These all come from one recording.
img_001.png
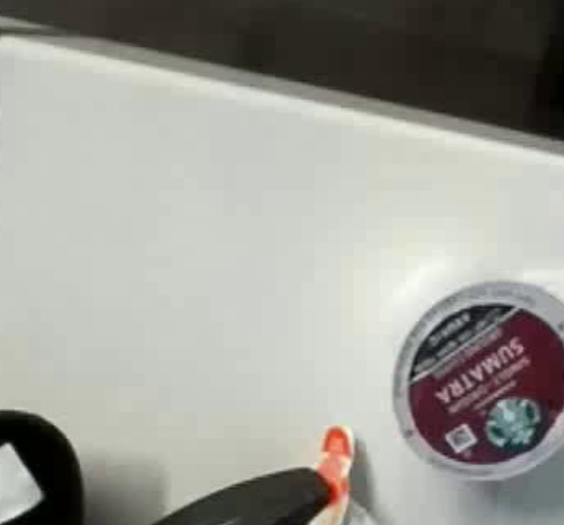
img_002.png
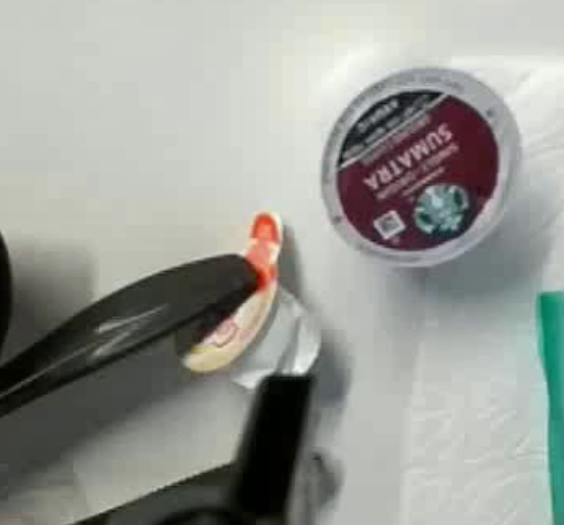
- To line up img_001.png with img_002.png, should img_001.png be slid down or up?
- up
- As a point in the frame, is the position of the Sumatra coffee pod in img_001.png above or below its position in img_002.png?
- below
